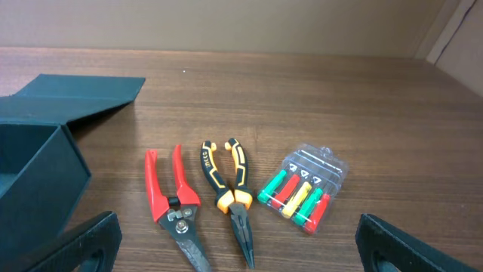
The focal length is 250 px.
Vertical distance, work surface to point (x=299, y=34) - 4.6 centimeters.
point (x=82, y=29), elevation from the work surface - 4.1 centimeters.
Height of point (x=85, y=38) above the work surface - 2.0 centimeters.
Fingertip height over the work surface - 15.2 centimeters.
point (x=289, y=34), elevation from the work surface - 4.5 centimeters.
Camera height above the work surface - 24.1 centimeters.
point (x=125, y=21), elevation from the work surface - 6.1 centimeters.
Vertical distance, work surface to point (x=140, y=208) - 0.0 centimeters.
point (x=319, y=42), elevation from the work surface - 3.1 centimeters.
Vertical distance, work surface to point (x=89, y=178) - 0.0 centimeters.
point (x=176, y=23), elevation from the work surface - 6.0 centimeters.
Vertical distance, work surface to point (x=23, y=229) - 4.8 centimeters.
